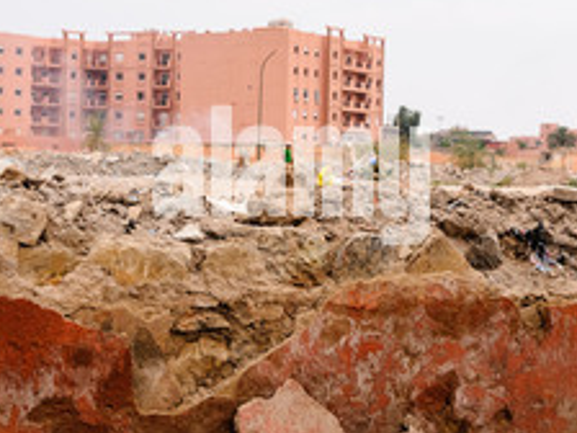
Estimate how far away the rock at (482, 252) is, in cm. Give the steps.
Endpoints: (484, 233), (484, 271)
Actual size ≈ 26.3 cm
Apparent size = 271 − 233 = 38 px
Focal length ≈ 930 px
Distance = focal length × actual size / apparent size = 930 × 26.3 / 38 = 643.7 cm
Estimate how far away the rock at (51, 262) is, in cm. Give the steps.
Endpoints: (19, 266), (77, 260)
Actual size ≈ 36.7 cm
Apparent size = √((77 − 19)² + (266 − 260)²) = 58 px
Distance = focal length × actual size / apparent size = 930 × 36.7 / 58 = 588.5 cm
